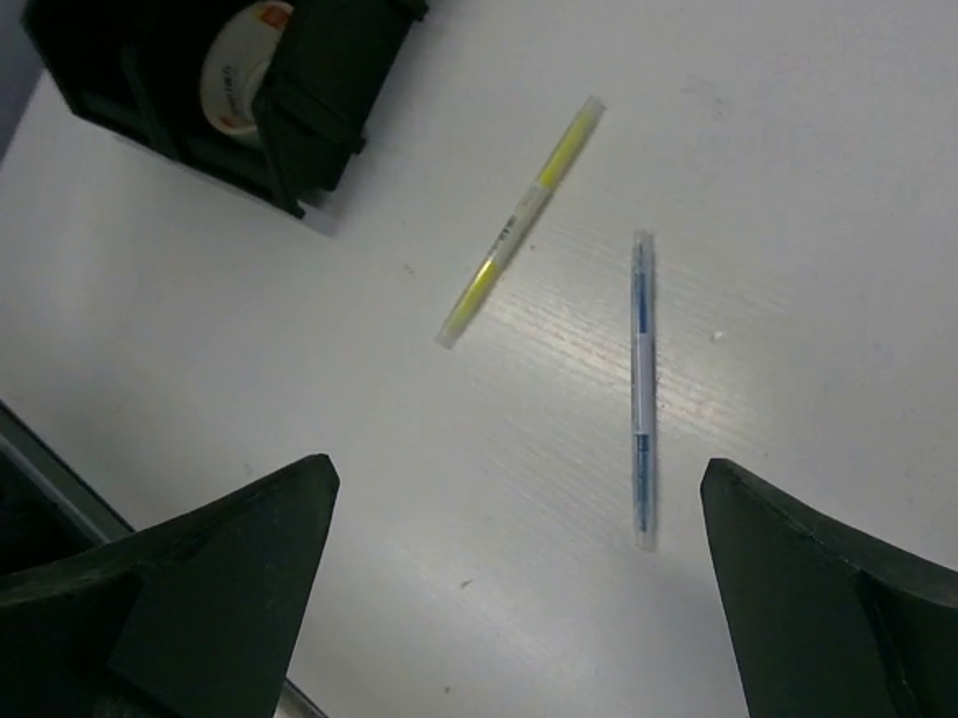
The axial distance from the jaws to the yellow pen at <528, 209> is 21.5 centimetres.
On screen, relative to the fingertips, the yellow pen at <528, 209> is higher.
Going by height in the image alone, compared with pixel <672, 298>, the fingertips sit lower.
